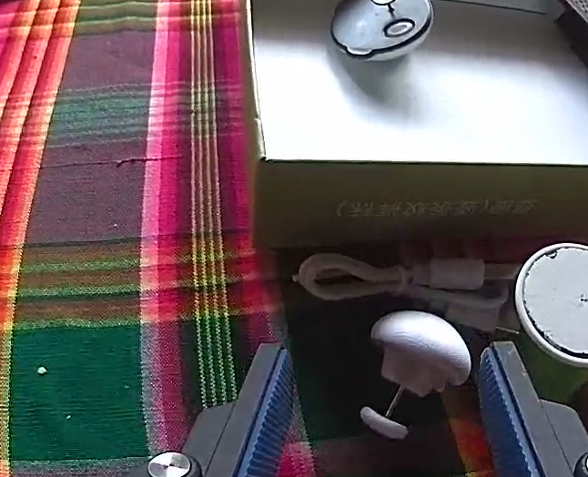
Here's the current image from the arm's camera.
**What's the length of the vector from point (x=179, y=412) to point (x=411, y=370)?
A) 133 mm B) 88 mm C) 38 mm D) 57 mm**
D

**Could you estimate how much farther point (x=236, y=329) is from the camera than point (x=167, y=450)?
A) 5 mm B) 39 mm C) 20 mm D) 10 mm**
C

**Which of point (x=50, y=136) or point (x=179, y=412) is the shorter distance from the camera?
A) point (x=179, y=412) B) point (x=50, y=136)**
A

